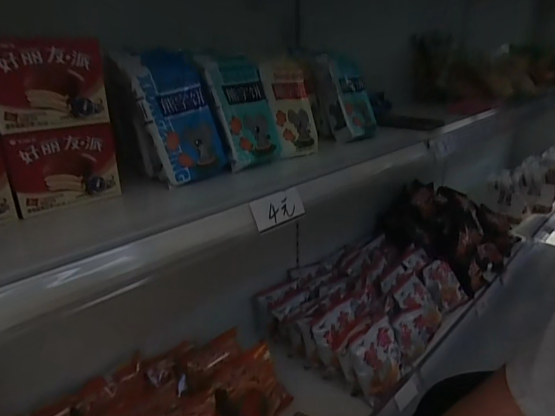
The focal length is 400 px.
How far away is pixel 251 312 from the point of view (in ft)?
3.16

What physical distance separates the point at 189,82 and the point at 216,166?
11.0 centimetres

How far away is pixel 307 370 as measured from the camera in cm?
89.2

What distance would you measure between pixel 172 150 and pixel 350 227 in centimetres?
80.6

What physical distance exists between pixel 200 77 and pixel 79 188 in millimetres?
203

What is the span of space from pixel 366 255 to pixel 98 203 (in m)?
0.87

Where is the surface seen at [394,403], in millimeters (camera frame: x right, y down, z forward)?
(236, 397, 807)

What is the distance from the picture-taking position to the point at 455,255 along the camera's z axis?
1.22 meters

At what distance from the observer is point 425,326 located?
3.071 ft

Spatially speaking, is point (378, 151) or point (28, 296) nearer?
point (28, 296)

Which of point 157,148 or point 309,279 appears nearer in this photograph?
point 157,148

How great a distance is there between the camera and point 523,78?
4.069 feet

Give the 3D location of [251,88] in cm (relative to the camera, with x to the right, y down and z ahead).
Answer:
(-3.7, -17.0, 56.7)

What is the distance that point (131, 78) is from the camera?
464 mm

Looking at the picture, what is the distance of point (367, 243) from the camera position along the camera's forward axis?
4.075 ft

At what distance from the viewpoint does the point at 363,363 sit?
31.17 inches

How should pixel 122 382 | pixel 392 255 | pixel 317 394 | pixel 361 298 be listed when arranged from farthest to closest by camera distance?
1. pixel 392 255
2. pixel 361 298
3. pixel 317 394
4. pixel 122 382

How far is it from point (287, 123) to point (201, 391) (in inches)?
19.61

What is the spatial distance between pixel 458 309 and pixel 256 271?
0.57 m

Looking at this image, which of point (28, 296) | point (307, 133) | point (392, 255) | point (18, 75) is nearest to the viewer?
point (28, 296)

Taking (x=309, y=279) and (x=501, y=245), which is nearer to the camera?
(x=309, y=279)

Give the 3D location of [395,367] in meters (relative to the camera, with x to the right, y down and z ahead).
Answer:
(0.251, 0.338, 0.845)

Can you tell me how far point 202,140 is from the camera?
1.647ft
